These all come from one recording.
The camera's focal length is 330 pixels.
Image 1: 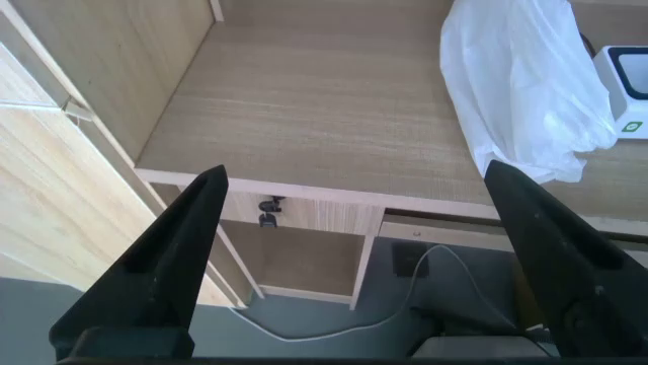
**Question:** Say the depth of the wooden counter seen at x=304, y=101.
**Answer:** around 18.0 in

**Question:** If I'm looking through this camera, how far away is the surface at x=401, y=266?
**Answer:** around 40.7 in

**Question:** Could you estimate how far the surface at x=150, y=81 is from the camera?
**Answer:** around 16.1 in

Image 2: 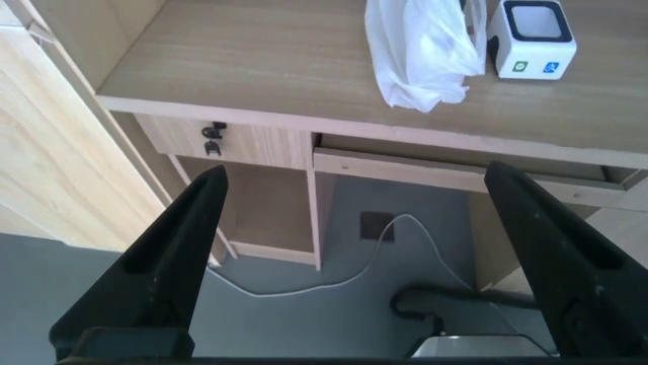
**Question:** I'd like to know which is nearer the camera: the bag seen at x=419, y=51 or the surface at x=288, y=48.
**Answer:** the bag seen at x=419, y=51

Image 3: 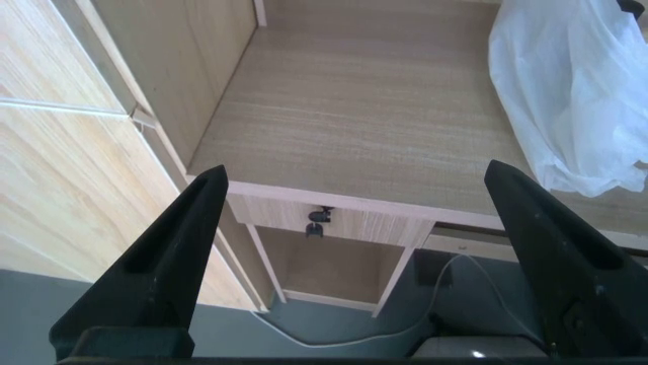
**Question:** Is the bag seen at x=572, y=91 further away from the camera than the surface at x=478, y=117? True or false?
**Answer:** false

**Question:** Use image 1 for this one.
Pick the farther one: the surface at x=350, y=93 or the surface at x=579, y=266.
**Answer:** the surface at x=350, y=93

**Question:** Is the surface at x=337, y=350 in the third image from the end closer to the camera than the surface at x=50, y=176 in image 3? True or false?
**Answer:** false

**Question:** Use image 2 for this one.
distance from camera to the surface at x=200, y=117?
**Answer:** around 18.4 in

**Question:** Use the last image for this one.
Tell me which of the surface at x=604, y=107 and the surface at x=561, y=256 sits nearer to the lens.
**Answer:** the surface at x=561, y=256

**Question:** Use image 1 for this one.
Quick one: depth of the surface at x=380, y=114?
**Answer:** around 17.6 in

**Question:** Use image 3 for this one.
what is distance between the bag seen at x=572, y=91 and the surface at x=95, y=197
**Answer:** around 23.1 in

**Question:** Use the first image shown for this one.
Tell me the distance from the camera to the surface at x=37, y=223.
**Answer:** around 21.3 in

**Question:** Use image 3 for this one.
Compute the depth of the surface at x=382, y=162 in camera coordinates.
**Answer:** around 15.8 in

